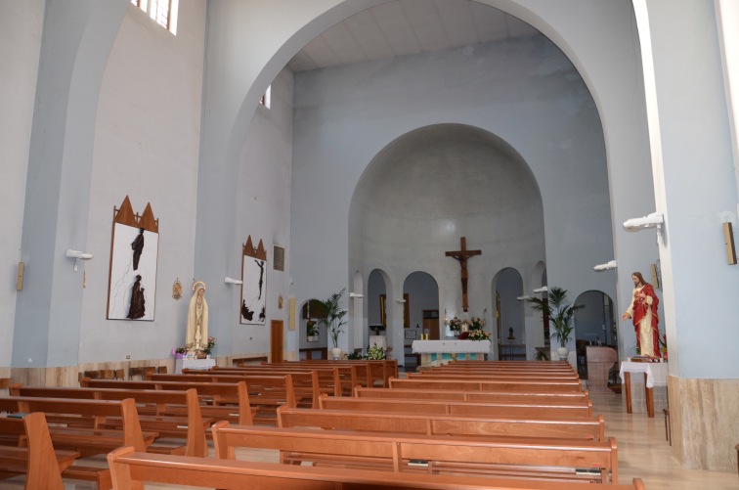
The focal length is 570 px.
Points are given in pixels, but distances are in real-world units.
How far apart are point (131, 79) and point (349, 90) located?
7.98 metres

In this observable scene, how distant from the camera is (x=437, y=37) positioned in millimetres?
15938

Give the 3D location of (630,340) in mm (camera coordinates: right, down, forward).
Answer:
(4343, 1597, 9500)

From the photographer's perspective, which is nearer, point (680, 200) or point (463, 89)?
point (680, 200)

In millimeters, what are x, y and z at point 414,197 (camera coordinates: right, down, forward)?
(1529, -1611, 19172)

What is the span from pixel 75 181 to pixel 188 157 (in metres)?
3.85

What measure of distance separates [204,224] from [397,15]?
7555 mm

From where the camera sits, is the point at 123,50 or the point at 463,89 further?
the point at 463,89

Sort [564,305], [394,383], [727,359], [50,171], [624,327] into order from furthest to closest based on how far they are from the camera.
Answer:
[564,305] > [624,327] > [50,171] > [394,383] > [727,359]

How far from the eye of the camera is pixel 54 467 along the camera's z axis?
2982 millimetres

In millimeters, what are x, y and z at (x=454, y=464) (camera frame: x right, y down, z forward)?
(478, 1238, 3223)

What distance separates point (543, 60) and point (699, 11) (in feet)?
35.2

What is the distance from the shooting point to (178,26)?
11.7m

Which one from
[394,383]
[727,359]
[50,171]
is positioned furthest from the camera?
[50,171]

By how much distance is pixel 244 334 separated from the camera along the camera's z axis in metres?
14.0

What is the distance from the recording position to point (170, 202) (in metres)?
11.3

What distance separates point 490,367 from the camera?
29.5 feet

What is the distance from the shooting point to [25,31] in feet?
27.6

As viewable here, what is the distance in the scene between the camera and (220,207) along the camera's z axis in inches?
460

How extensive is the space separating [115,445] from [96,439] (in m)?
0.17

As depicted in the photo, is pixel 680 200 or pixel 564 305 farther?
pixel 564 305

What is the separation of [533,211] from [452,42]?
5.49m

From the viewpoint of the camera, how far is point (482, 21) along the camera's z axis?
49.5 feet
